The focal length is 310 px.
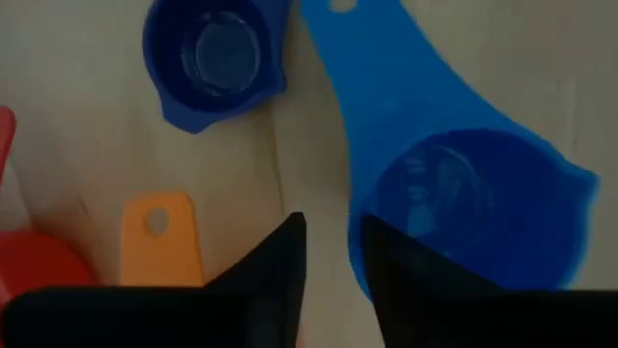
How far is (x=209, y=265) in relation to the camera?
0.169 meters

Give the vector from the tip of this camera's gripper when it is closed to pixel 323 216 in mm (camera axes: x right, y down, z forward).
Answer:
(-4, 1, 50)

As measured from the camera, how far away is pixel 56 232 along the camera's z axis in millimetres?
168

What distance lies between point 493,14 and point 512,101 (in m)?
0.039

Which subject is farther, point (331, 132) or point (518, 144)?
point (331, 132)

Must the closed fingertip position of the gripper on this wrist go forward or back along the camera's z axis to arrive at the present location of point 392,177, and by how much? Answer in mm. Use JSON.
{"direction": "forward", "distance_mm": 28}

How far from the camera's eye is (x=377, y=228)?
9.3 centimetres

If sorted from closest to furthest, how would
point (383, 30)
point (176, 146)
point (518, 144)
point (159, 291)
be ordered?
1. point (159, 291)
2. point (518, 144)
3. point (383, 30)
4. point (176, 146)

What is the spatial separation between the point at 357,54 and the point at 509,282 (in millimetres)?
106

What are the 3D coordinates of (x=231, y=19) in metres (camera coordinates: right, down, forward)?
(-0.034, -0.067, 0.132)

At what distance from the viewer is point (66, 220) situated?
166mm

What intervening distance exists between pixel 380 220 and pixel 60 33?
165 mm

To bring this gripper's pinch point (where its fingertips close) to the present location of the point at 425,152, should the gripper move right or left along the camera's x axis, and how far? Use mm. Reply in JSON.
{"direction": "right", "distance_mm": 39}

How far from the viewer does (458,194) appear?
136 mm

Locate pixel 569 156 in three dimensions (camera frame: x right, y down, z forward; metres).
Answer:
(0.122, -0.010, 0.147)

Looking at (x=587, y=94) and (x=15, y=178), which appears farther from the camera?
(x=15, y=178)

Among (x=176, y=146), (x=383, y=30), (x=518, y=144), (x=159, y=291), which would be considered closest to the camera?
(x=159, y=291)

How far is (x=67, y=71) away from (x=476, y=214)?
0.198m

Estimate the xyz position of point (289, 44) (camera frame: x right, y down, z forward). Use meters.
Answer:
(-0.010, -0.059, 0.139)

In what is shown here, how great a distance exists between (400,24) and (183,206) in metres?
0.117

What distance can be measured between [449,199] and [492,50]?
0.068 metres

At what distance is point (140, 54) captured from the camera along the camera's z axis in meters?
0.143

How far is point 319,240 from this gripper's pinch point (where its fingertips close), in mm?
55

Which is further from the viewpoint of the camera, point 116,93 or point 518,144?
point 116,93

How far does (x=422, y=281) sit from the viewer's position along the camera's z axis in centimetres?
6.4

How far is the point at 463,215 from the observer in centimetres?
13.5

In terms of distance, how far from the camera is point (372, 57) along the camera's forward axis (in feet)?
0.421
